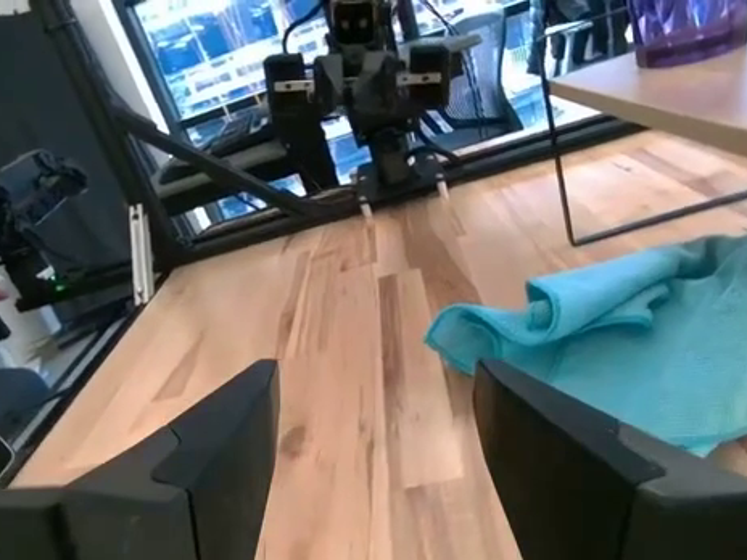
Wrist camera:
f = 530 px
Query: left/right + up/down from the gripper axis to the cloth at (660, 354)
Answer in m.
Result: Right by 0.176 m; down by 0.081 m.
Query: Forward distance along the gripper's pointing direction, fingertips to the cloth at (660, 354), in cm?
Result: About 17.0 cm.
